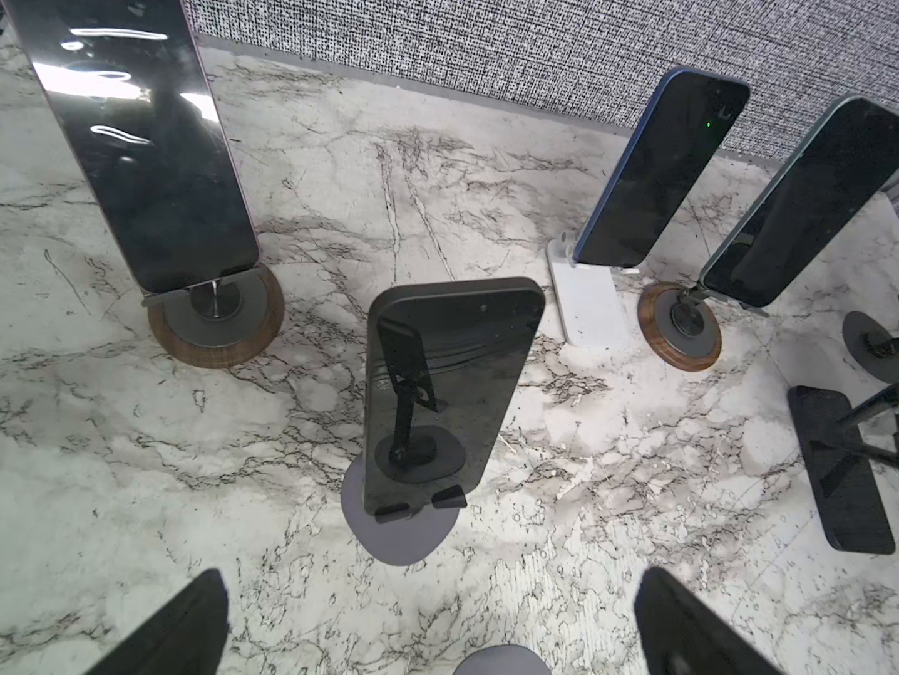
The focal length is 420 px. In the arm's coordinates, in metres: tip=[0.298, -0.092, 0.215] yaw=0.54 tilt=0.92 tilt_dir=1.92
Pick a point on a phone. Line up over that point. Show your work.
Phone: at (694, 106)
Going straight down, the gripper lands at: (348, 573)
Offset right in the picture ≈ 0.201 m
Offset up in the picture ≈ 0.271 m
Picture right, in the arm's axes = (cos(yaw), sin(yaw)) = (cos(0.54), sin(0.54)) = (0.858, 0.514)
Picture up, in the arm's axes = (-sin(yaw), cos(yaw)) = (-0.514, 0.858)
Move = offset right × picture right + offset up × picture up = 0.201 × (0.858, 0.514) + 0.271 × (-0.514, 0.858) = (0.033, 0.336) m
Target = tip + move = (0.298, -0.092) + (0.033, 0.336) = (0.331, 0.244) m
Distance to move = √(0.033² + 0.336²) = 0.338 m
Already lined up (within 0.02 m)? 0.338 ≥ 0.02, so no
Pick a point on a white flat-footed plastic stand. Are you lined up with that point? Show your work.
White flat-footed plastic stand: at (585, 289)
Going straight down, the gripper lands at: (348, 573)
Offset right in the picture ≈ 0.210 m
Offset up in the picture ≈ 0.230 m
Picture right, in the arm's axes = (cos(yaw), sin(yaw)) = (cos(0.54), sin(0.54)) = (0.858, 0.514)
Picture up, in the arm's axes = (-sin(yaw), cos(yaw)) = (-0.514, 0.858)
Move = offset right × picture right + offset up × picture up = 0.210 × (0.858, 0.514) + 0.230 × (-0.514, 0.858) = (0.062, 0.305) m
Target = tip + move = (0.298, -0.092) + (0.062, 0.305) = (0.360, 0.213) m
Distance to move = √(0.062² + 0.305²) = 0.311 m
Lined up (within 0.02 m)? 0.311 ≥ 0.02, so no
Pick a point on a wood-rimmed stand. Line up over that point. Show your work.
Wood-rimmed stand: at (677, 321)
Going straight down, the gripper lands at: (348, 573)
Offset right in the picture ≈ 0.305 m
Offset up in the picture ≈ 0.207 m
Picture right, in the arm's axes = (cos(yaw), sin(yaw)) = (cos(0.54), sin(0.54)) = (0.858, 0.514)
Picture up, in the arm's axes = (-sin(yaw), cos(yaw)) = (-0.514, 0.858)
Move = offset right × picture right + offset up × picture up = 0.305 × (0.858, 0.514) + 0.207 × (-0.514, 0.858) = (0.155, 0.334) m
Target = tip + move = (0.298, -0.092) + (0.155, 0.334) = (0.453, 0.242) m
Distance to move = √(0.155² + 0.334²) = 0.368 m
Already lined up (within 0.02 m)? 0.368 ≥ 0.02, so no
